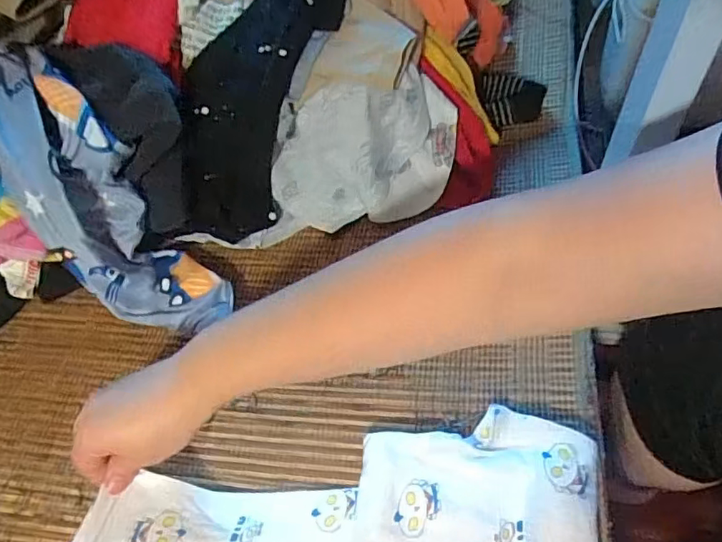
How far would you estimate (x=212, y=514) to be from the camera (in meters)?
0.388

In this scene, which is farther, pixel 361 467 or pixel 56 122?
pixel 56 122

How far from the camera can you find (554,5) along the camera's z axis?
66.7cm

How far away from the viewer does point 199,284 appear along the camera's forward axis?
496 millimetres

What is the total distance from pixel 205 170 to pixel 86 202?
0.344ft

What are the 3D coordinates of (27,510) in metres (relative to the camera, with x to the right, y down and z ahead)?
(-0.253, 0.182, 0.414)

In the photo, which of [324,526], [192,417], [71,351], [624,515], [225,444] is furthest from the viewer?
[624,515]

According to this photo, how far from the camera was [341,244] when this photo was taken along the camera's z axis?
1.739ft

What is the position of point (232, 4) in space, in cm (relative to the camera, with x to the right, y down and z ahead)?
(-11.3, -23.5, 49.0)

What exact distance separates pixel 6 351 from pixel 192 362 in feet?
0.904

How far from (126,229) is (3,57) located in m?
0.175

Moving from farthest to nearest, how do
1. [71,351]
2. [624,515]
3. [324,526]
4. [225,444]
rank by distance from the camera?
[624,515] → [71,351] → [225,444] → [324,526]

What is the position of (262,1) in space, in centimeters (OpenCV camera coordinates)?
(-8.5, -23.3, 48.0)

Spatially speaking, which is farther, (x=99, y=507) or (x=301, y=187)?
(x=301, y=187)

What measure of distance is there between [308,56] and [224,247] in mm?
201

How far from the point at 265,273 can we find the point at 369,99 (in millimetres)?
187

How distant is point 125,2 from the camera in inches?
20.51

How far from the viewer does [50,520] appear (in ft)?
1.338

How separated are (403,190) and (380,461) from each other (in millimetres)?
251

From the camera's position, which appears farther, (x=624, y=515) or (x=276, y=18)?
(x=624, y=515)

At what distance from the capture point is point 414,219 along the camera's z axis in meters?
0.527

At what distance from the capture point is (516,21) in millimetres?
658

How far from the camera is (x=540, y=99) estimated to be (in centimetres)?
58.6
